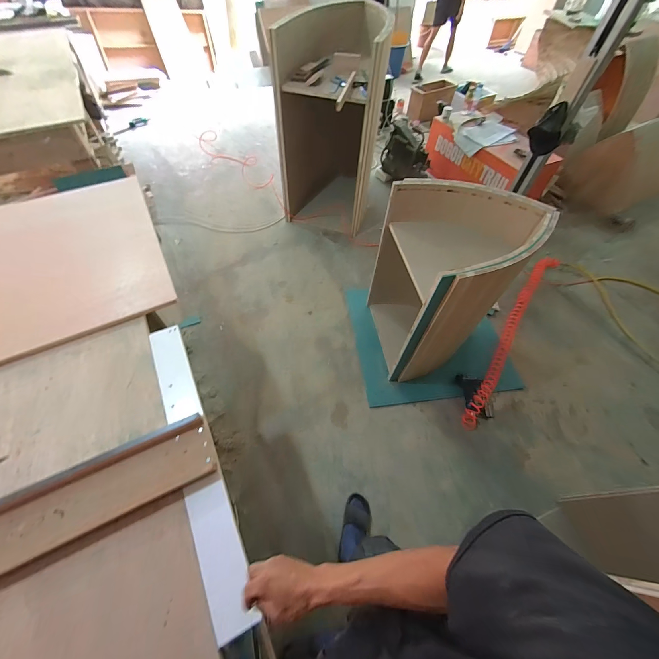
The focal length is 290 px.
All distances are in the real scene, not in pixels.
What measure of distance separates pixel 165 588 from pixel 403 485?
3.582 ft

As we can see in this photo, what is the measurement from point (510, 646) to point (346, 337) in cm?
163.0

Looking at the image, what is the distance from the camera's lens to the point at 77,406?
0.739 metres

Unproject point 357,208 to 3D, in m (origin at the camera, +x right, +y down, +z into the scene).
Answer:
(0.196, -0.863, 2.097)

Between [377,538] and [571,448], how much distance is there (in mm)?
1266

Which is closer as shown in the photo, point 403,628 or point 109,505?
point 403,628

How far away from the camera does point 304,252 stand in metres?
2.249

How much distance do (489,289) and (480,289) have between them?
77 millimetres

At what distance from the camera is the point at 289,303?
1.978 m

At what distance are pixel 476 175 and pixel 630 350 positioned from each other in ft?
5.327

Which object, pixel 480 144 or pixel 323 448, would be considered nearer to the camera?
pixel 323 448

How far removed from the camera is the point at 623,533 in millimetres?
1133

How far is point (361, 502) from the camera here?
4.398ft

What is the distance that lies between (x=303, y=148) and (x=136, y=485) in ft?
6.457

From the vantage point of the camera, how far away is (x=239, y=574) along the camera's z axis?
575 millimetres

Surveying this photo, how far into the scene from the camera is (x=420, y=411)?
1606 mm

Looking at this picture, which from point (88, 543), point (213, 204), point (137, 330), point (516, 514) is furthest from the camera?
point (213, 204)

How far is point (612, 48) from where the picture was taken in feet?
4.451

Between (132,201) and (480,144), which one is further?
(480,144)

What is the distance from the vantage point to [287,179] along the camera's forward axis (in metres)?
2.059

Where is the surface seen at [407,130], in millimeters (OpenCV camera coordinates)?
(611, -1565, 2322)

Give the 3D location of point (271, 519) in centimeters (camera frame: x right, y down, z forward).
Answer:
(-25.4, 82.4, 128.1)

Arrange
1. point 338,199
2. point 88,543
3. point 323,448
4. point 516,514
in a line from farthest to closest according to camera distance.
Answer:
1. point 338,199
2. point 323,448
3. point 88,543
4. point 516,514
